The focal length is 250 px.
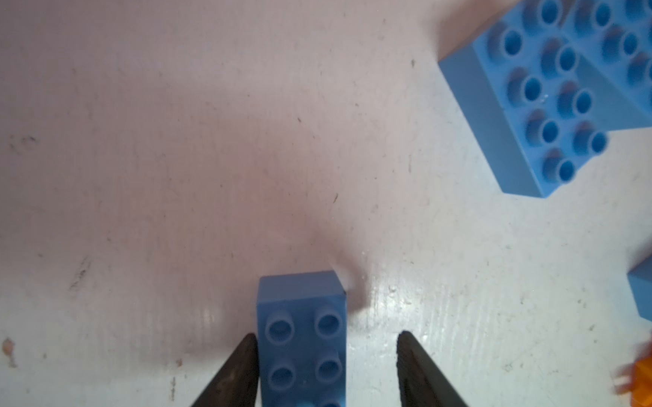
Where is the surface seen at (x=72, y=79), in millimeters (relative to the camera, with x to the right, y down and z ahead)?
(-82, -37, 80)

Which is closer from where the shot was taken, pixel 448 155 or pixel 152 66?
pixel 152 66

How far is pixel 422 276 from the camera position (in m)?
0.115

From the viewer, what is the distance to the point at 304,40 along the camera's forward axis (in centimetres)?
9.1

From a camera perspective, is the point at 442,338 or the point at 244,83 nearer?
the point at 244,83

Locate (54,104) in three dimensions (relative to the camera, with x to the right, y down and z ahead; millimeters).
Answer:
(-88, -30, 80)

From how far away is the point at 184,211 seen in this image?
0.092 metres

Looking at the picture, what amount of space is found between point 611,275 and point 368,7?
0.179m

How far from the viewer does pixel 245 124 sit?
9.2cm

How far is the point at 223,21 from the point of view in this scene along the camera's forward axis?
8.6 centimetres

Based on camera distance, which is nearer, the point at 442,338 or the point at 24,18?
the point at 24,18

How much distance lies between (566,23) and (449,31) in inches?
1.48

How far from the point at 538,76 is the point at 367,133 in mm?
59

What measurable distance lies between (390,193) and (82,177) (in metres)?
0.112

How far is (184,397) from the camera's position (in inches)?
4.03

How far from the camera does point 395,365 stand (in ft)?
0.395

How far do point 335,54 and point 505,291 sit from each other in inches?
5.12

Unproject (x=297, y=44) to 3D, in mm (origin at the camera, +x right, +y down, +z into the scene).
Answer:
(-10, -53, 91)

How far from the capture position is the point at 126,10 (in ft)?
0.264

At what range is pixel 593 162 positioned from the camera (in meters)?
0.124

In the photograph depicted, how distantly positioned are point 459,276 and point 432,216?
3.2cm
